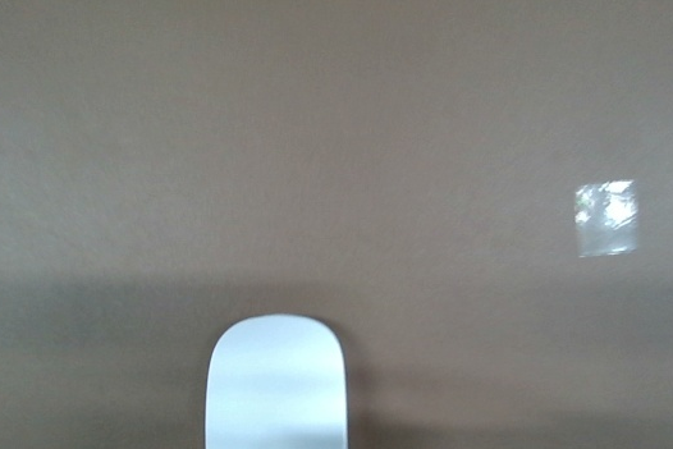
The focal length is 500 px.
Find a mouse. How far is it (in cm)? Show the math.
Position in the image: (275, 390)
Opposite edges: (205, 444), (347, 444)
Apparent size = 347 - 205 = 142 px
Physical size ~ 6.0 cm
Depth = focal length * physical size / apparent size = 500 * 6.0 / 142 = 21.1 cm
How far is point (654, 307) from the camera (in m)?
0.21
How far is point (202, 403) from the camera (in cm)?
22.3
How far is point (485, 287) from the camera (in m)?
0.21
